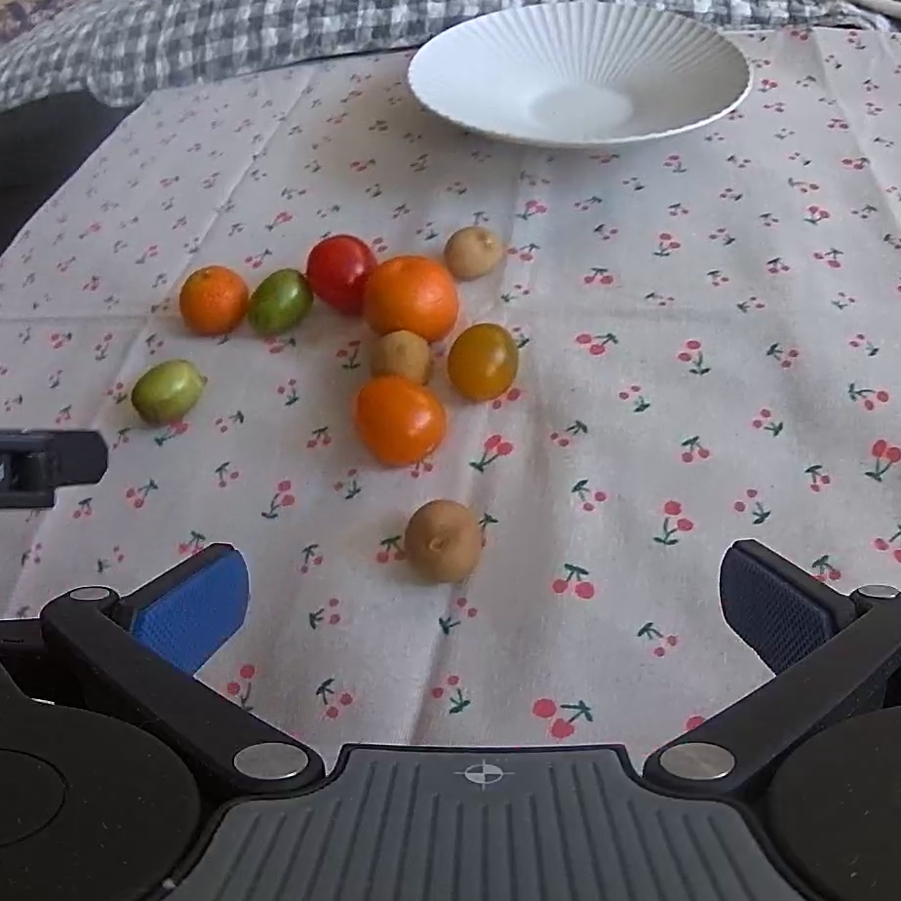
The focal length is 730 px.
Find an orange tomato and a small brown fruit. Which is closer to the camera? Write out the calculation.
Orange tomato: at (400, 419), depth ≈ 27.9 cm
Small brown fruit: at (444, 537), depth ≈ 24.1 cm
Depths: 24.1 < 27.9
Answer: small brown fruit
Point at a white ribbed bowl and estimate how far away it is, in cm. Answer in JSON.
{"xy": [558, 75], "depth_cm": 47.9}
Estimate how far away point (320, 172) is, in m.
0.462
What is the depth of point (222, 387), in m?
0.337
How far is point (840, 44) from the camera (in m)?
0.465
